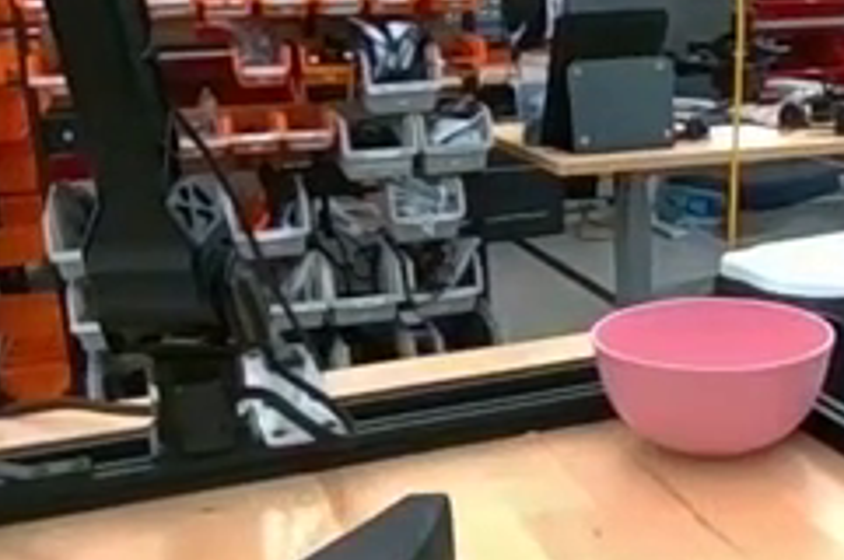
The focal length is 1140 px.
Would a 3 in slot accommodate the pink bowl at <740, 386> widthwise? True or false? False.
